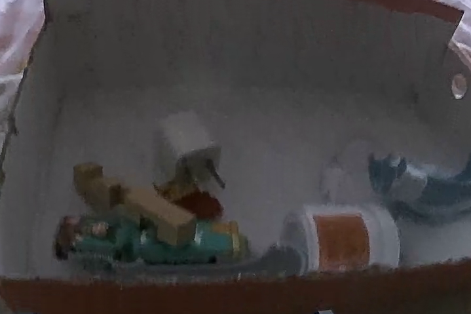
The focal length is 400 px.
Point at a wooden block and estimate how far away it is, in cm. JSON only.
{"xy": [175, 225], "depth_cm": 15.6}
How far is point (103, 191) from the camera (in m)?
0.187
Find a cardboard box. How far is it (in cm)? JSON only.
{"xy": [295, 65], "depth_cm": 25.3}
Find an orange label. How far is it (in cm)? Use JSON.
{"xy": [342, 236], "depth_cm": 14.9}
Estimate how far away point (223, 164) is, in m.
0.221
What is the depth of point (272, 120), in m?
0.245
